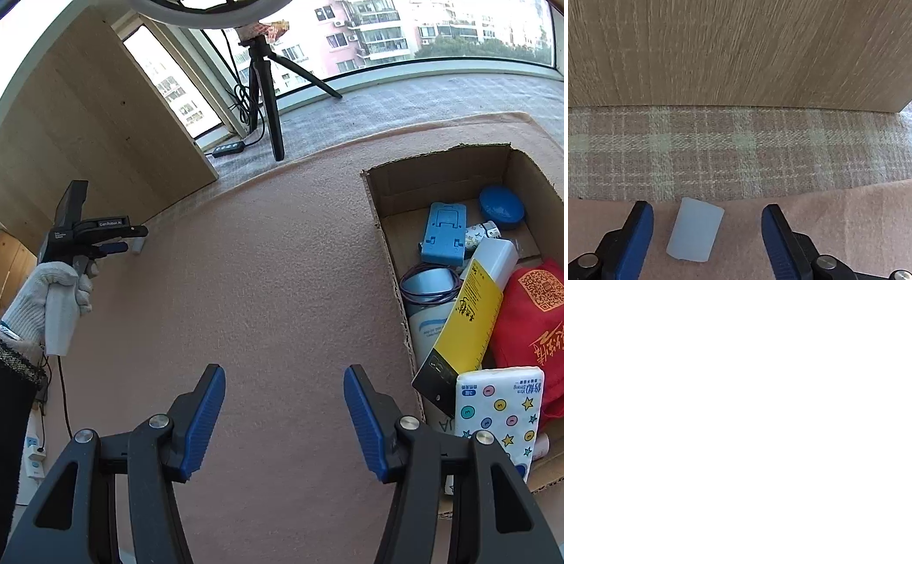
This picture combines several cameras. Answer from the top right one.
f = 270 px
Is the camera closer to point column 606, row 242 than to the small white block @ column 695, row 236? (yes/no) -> Yes
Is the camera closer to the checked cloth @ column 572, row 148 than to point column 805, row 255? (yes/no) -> No
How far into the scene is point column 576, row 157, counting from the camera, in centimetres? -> 12.3 centimetres
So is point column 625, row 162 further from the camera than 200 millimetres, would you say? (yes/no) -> No
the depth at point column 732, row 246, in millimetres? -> 129 millimetres
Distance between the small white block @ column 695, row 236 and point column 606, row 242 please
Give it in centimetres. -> 5.0 centimetres
